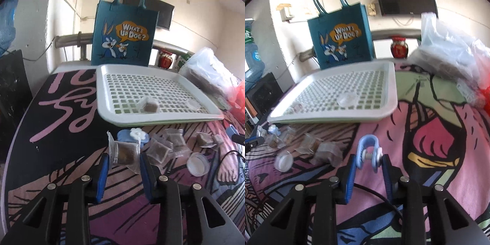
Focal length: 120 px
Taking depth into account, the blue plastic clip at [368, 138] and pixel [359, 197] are 6.9 cm apart.
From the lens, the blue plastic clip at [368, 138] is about 12.5 cm away.
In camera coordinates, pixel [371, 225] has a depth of 8.3 cm.
